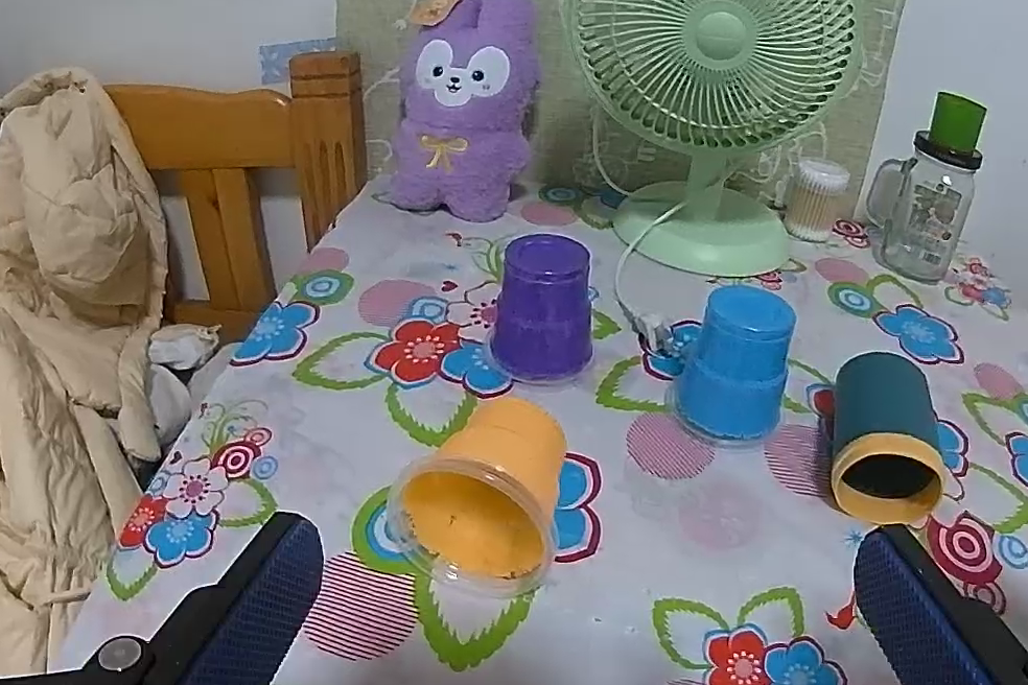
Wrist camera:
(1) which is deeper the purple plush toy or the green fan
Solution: The purple plush toy
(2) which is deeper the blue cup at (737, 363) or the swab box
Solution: The swab box
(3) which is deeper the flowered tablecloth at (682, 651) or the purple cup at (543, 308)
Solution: The purple cup
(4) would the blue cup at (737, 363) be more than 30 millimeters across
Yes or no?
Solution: Yes
